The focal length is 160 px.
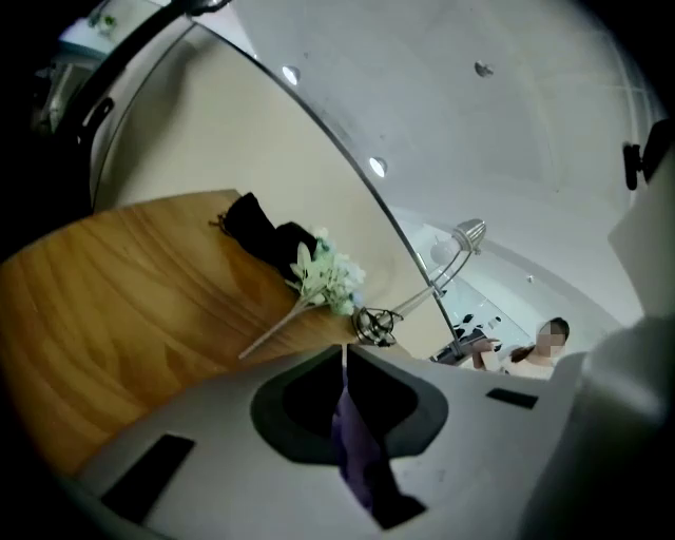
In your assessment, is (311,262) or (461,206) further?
(461,206)

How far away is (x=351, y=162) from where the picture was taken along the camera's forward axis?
1.190ft

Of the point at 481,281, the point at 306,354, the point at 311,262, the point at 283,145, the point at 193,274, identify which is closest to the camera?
the point at 306,354

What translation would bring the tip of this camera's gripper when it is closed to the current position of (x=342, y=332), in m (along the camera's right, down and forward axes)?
(-0.006, 0.092, 0.233)

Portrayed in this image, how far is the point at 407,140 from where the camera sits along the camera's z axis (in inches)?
108.75

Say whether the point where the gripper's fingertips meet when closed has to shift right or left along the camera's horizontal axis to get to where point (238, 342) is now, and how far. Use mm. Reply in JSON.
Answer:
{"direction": "left", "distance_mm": 115}

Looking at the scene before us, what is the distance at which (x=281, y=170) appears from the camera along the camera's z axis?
0.338 m

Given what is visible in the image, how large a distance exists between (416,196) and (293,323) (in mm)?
4207

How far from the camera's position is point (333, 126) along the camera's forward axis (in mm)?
3784

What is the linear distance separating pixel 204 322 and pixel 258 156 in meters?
0.381

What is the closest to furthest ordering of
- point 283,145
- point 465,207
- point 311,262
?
point 311,262
point 283,145
point 465,207

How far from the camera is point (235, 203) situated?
0.766 feet

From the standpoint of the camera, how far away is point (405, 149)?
2.968 metres

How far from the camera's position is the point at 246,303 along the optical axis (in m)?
0.183

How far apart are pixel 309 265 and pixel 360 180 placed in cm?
26.6

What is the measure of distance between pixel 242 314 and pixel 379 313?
1.238ft

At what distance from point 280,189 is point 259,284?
256mm

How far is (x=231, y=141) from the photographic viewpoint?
0.928 ft

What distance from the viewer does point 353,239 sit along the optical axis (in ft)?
1.454

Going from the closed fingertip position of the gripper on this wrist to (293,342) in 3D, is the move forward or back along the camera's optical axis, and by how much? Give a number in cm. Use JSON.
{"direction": "forward", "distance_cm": 9.8}

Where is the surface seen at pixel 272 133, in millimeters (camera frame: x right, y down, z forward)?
(-164, -321, 295)

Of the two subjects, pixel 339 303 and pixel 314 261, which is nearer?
pixel 314 261

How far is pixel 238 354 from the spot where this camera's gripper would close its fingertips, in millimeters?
117

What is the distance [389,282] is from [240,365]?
48.1 cm

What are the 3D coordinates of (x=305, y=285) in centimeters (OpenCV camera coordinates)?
(-6.2, 3.0, 27.1)

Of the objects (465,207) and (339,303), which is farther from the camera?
(465,207)

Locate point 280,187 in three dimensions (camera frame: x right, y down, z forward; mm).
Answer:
(-151, -200, 354)
